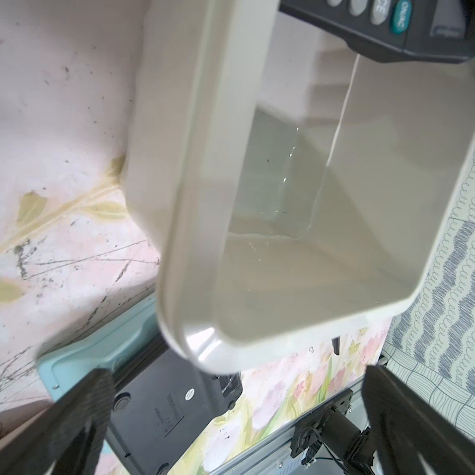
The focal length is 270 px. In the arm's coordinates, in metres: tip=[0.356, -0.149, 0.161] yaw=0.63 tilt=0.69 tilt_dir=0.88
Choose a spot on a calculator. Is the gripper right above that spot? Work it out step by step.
Calculator: pixel (392, 30)
Going straight down, the gripper lands at: (119, 254)
Gap right in the picture ≈ 0.138 m
Gap up in the picture ≈ 0.133 m
Picture right, in the arm's axes = (cos(yaw), sin(yaw)) = (cos(0.63), sin(0.63)) = (0.808, 0.589)
Picture up, in the arm's axes = (-sin(yaw), cos(yaw)) = (-0.589, 0.808)
Move = gap right * picture right + gap up * picture up = 0.138 * (0.808, 0.589) + 0.133 * (-0.589, 0.808) = (0.033, 0.189) m
Goal = tip + move = (0.356, -0.149) + (0.033, 0.189) = (0.389, 0.040) m
Distance to move = sqrt(0.033^2 + 0.189^2) = 0.192 m
Lined up (within 0.02 m)? 0.192 >= 0.02, so no
